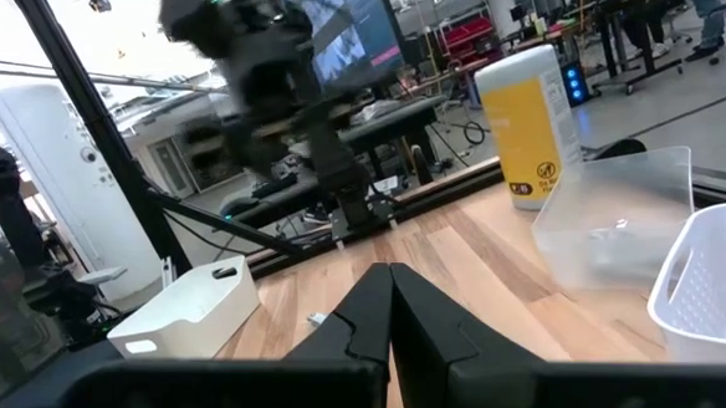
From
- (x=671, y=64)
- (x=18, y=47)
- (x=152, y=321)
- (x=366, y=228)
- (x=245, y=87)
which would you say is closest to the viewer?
(x=245, y=87)

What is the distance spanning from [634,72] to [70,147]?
20.548 ft

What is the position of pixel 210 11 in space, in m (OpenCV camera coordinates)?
(-0.144, -0.181, 0.376)

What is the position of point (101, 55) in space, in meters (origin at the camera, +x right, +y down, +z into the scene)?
(-2.938, -1.667, 4.416)

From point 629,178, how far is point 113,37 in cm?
536.8

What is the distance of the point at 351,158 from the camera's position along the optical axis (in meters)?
0.74

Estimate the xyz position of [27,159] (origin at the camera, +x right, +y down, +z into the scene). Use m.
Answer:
(-3.221, -0.424, 3.740)

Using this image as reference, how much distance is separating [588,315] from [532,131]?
27.9 cm

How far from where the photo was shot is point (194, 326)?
531 millimetres

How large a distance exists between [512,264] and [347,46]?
3.100 feet

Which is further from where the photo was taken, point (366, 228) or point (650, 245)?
point (366, 228)

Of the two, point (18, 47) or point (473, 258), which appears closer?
point (473, 258)

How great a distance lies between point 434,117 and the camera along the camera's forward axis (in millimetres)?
1273

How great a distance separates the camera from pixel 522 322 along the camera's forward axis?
15.16 inches

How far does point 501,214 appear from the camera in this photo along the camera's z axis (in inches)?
25.02

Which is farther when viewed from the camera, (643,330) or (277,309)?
(277,309)

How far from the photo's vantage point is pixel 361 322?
0.229 ft

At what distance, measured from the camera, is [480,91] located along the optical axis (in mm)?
586

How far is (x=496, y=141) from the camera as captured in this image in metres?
0.61

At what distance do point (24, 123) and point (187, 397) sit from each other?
5.00m

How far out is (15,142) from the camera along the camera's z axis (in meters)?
3.66

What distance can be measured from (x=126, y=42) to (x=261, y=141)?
17.107 feet

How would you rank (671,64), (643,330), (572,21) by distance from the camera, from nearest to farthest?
(643,330) → (671,64) → (572,21)
